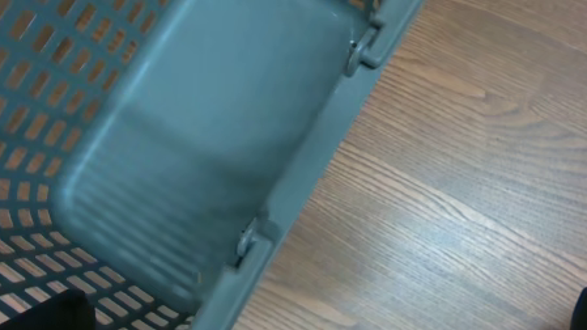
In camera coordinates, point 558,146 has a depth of 43.3 cm.
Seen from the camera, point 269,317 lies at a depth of 44.7 cm.
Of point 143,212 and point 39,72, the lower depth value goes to point 39,72.
